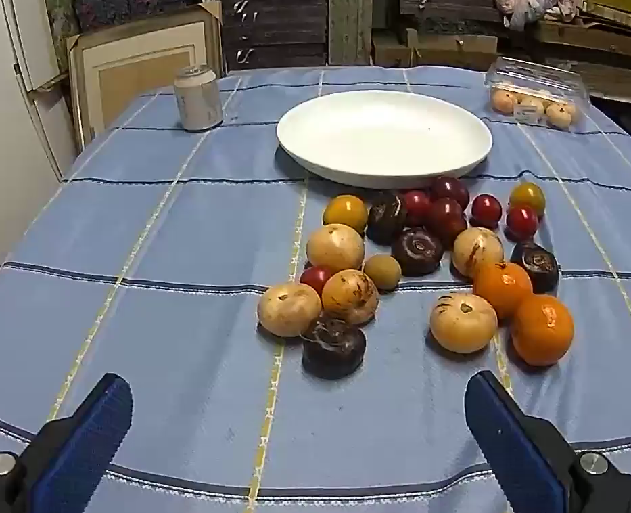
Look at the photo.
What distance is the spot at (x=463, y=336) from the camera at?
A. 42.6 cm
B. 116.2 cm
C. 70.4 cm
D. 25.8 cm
D.
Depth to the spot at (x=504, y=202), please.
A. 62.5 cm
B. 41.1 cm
B.
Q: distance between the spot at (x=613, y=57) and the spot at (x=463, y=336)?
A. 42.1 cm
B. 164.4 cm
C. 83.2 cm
B.
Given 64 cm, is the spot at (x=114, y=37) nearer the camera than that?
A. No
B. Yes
A.
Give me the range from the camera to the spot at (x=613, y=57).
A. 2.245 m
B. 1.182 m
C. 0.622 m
B.
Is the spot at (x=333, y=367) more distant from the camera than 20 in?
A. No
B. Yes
A.
